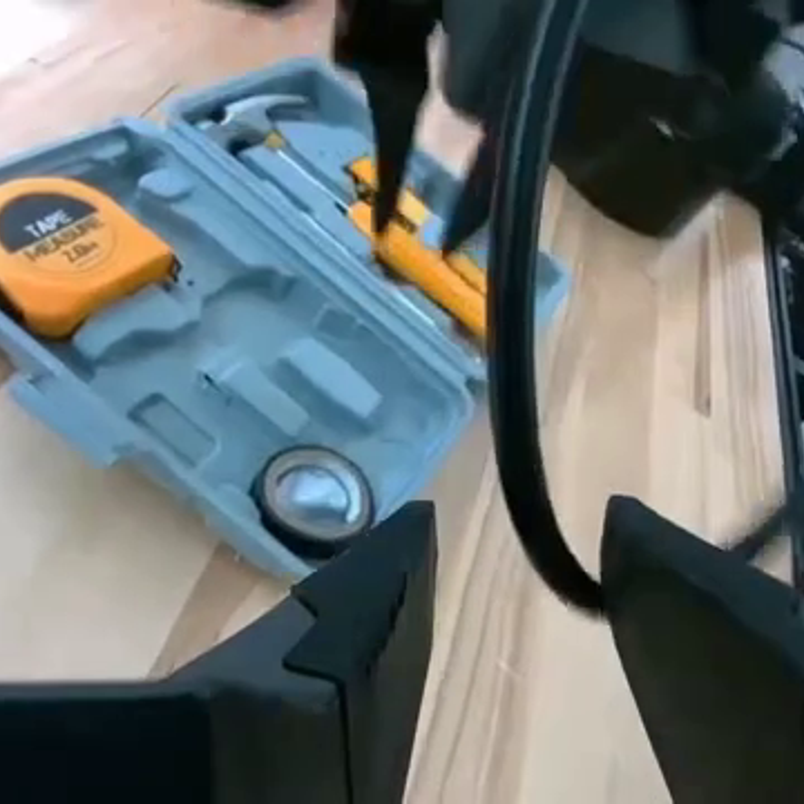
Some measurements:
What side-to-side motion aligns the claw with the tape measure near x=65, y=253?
0.158 meters left

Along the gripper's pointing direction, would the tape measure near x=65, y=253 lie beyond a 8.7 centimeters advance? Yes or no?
Yes

